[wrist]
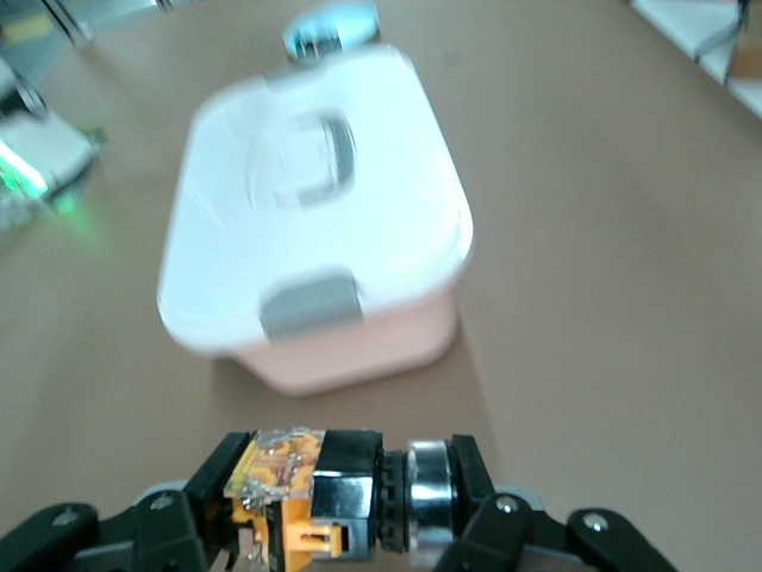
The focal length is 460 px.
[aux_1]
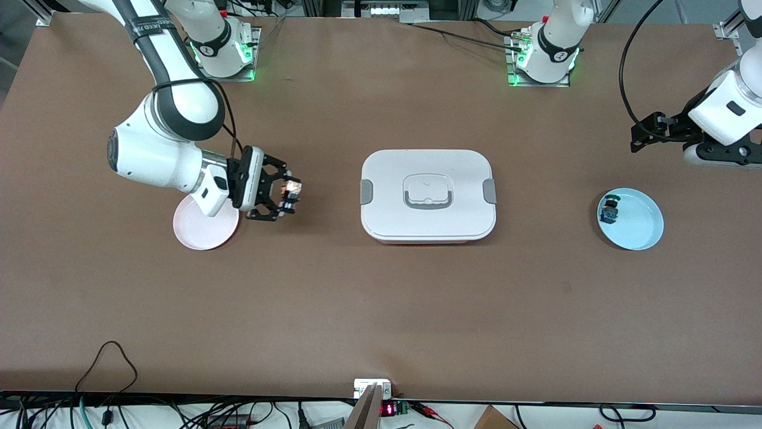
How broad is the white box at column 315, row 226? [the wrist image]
0.229m

